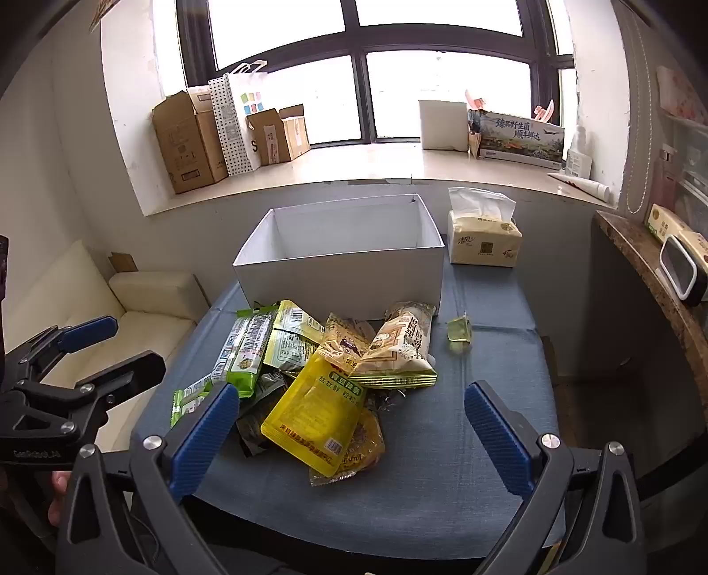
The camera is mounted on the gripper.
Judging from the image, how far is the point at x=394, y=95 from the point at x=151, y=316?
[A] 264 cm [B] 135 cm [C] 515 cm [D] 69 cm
[B]

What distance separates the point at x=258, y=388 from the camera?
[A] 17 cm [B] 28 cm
[B]

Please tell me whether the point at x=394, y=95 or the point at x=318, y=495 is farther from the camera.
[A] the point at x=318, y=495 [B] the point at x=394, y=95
[B]

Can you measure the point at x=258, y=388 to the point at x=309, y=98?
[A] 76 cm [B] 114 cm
[B]

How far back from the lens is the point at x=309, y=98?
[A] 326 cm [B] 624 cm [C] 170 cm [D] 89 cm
[D]

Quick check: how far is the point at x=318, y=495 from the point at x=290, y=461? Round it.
5 cm

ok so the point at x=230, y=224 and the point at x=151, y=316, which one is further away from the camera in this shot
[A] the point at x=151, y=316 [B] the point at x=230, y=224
[A]

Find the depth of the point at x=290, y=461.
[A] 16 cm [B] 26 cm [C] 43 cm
[B]

